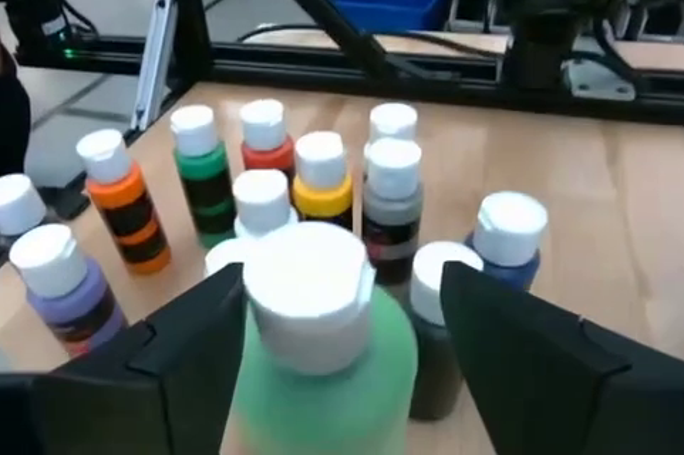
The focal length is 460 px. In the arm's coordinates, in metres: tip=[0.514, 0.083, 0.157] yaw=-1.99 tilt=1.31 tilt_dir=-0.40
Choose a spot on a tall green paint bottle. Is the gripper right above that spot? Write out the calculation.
Tall green paint bottle: at (324, 368)
Spot straight below the gripper: (342, 280)
Error right in the picture ≈ -0.005 m
Error up in the picture ≈ -0.020 m
Picture right, in the arm's axes = (cos(yaw), sin(yaw)) = (cos(-1.99), sin(-1.99)) = (-0.407, -0.913)
Picture up, in the arm's axes = (-sin(yaw), cos(yaw)) = (0.913, -0.407)
Move = error right · picture right + error up · picture up = -0.005 · (-0.407, -0.913) + (-0.020) · (0.913, -0.407) = (-0.016, 0.013) m
Goal = tip + move = (0.514, 0.083) + (-0.016, 0.013) = (0.498, 0.096) m
Length of the move = √((-0.016)² + 0.013²) = 0.021 m
Lined up (within 0.02 m)? 0.021 ≥ 0.02, so no
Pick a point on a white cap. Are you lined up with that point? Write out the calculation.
White cap: at (303, 277)
Spot straight below the gripper: (342, 280)
Error right in the picture ≈ -0.008 m
Error up in the picture ≈ -0.011 m
Picture right, in the arm's axes = (cos(yaw), sin(yaw)) = (cos(-1.99), sin(-1.99)) = (-0.407, -0.913)
Picture up, in the arm's axes = (-sin(yaw), cos(yaw)) = (0.913, -0.407)
Move = error right · picture right + error up · picture up = -0.008 · (-0.407, -0.913) + (-0.011) · (0.913, -0.407) = (-0.007, 0.012) m
Goal = tip + move = (0.514, 0.083) + (-0.007, 0.012) = (0.507, 0.095) m
Length of the move = √((-0.007)² + 0.012²) = 0.014 m
Lined up (within 0.02 m)? 0.014 < 0.02, so yes
